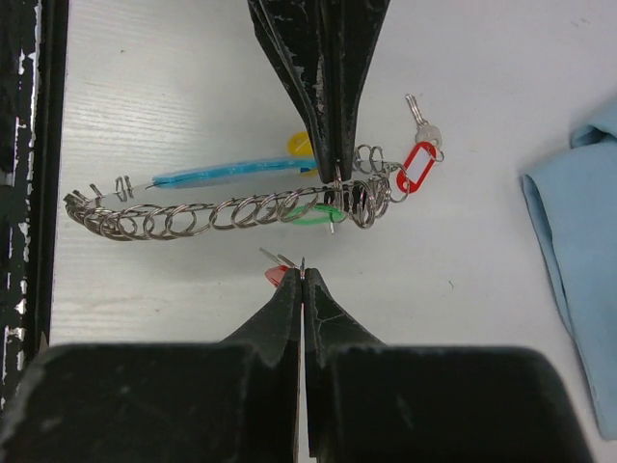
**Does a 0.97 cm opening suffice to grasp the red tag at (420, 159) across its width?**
no

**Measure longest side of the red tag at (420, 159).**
5.0 cm

